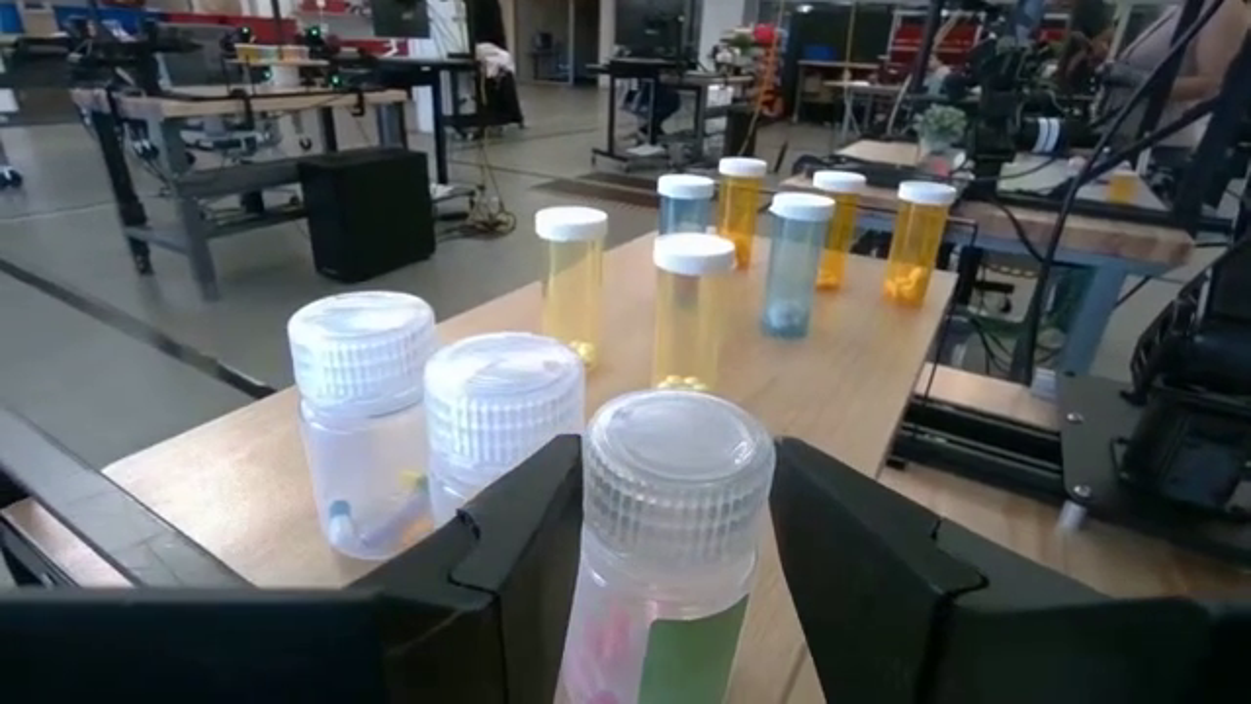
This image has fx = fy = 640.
the blue bottle seen at (x=802, y=212) tip-to-tip length	6.3 cm.
deeper object, the cap seen at (x=679, y=458) vs the blue bottle seen at (x=802, y=212)	The blue bottle.
the blue bottle seen at (x=802, y=212) breadth	2.2 cm.
